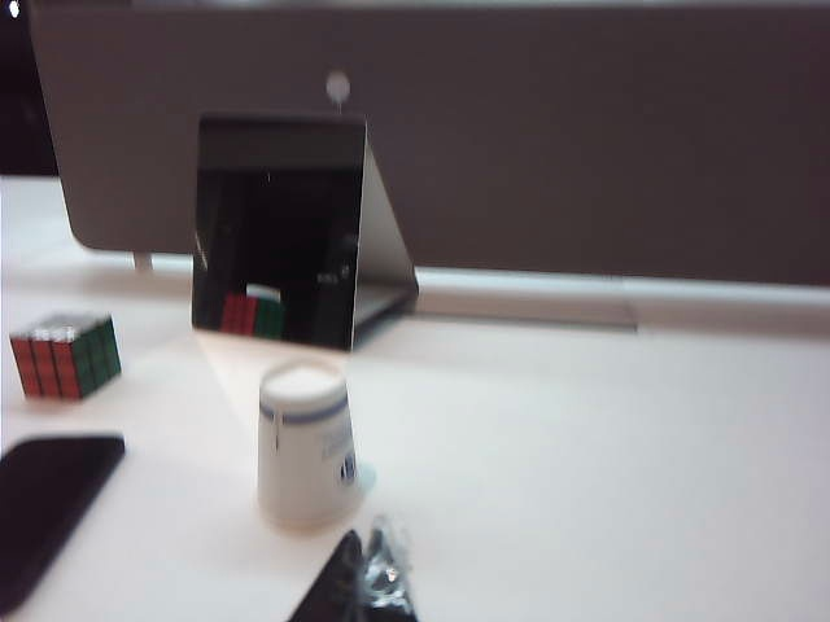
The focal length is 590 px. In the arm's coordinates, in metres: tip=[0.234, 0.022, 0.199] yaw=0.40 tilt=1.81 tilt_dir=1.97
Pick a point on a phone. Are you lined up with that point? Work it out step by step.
Phone: pixel (53, 476)
Spot straight below the gripper: below the image
Error right in the image ≈ -0.244 m
Error up in the image ≈ 0.262 m
Image right, in the arm's axes = (cos(yaw), sin(yaw)) = (cos(0.40), sin(0.40)) = (0.921, 0.389)
Image up, in the arm's axes = (-sin(yaw), cos(yaw)) = (-0.389, 0.921)
Move = error right · image right + error up · image up = -0.244 · (0.921, 0.389) + 0.262 · (-0.389, 0.921) = (-0.327, 0.146) m
Target = tip + move = (0.234, 0.022) + (-0.327, 0.146) = (-0.093, 0.168) m
Distance to move = √((-0.327)² + 0.146²) = 0.358 m
Lined up (within 0.02 m)? 0.358 ≥ 0.02, so no
